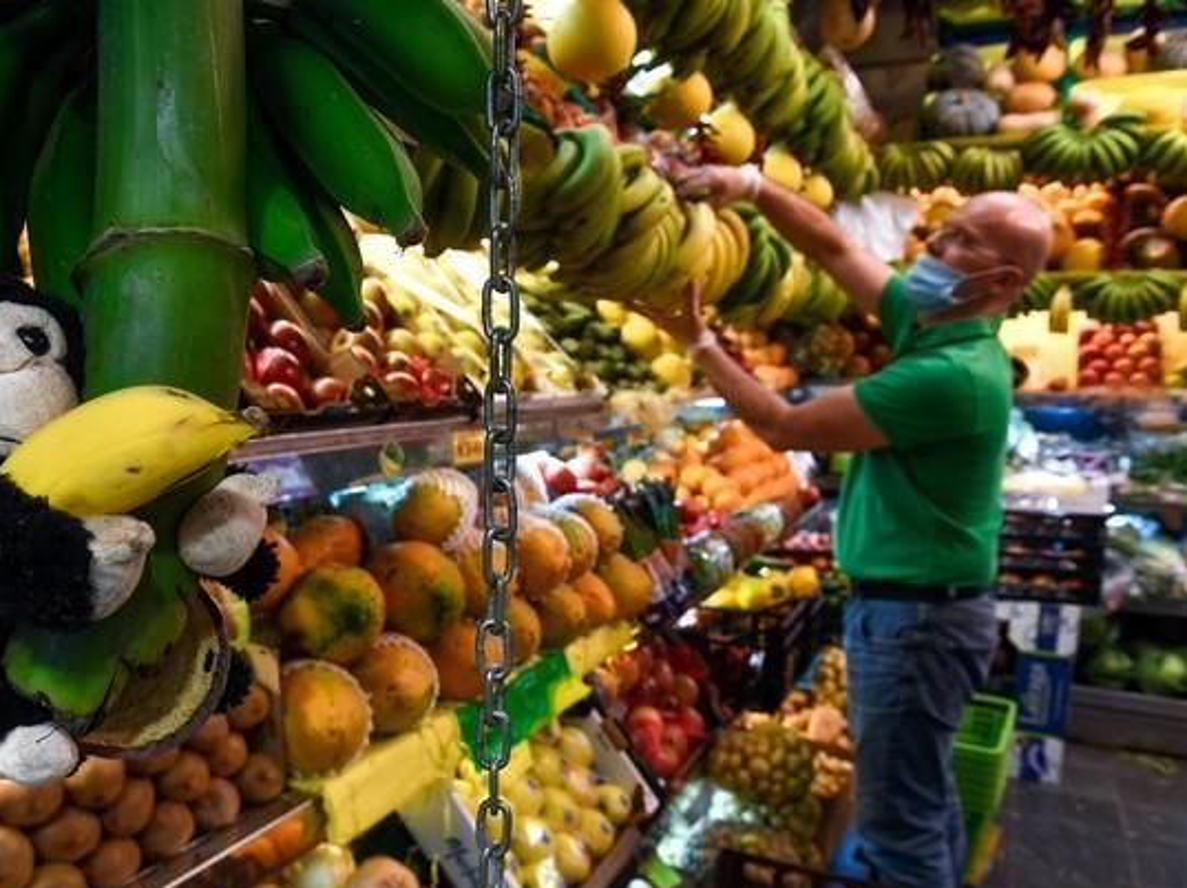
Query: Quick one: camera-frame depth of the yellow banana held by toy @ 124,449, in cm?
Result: The depth is 67.4 centimeters.
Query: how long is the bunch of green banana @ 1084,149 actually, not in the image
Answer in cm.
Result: Maybe 38.3 centimeters.
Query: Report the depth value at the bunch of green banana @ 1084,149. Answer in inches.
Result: 172.9 inches.
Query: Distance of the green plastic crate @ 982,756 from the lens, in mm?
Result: Its depth is about 2870 millimeters.
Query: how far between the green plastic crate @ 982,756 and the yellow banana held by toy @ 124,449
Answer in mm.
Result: Around 2619 millimeters.
